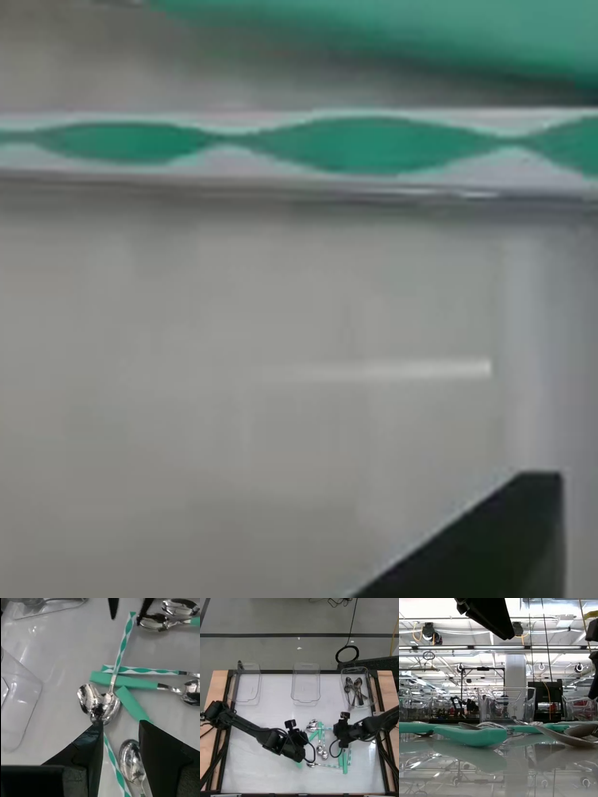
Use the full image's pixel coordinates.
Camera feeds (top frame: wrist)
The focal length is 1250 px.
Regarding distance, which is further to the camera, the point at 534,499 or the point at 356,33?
the point at 356,33

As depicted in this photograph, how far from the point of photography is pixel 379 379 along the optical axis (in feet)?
0.540

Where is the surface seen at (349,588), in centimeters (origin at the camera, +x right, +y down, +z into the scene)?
(0.7, 3.6, 15.9)

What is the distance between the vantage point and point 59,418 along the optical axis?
0.534 ft

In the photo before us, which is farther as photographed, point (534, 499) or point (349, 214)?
point (349, 214)

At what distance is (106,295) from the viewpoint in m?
0.166

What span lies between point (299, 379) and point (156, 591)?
0.100ft

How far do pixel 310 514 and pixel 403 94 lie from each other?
0.057 m

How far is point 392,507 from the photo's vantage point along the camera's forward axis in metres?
0.161

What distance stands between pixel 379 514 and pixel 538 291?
0.036 m

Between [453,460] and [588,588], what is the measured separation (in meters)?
0.024

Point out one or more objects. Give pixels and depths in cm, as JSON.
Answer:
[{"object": "plain teal handle", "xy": [541, 9], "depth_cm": 16.4}]

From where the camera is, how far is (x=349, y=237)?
0.553 feet

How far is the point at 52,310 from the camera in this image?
165mm

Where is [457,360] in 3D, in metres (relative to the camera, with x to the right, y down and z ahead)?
(0.021, 0.008, 0.165)

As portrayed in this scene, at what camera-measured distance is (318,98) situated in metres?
0.170

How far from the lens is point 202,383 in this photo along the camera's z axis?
0.538 ft
